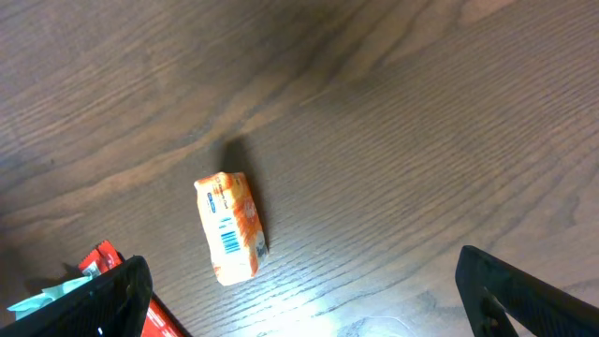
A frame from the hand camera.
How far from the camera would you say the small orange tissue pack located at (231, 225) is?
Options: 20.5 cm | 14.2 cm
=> 20.5 cm
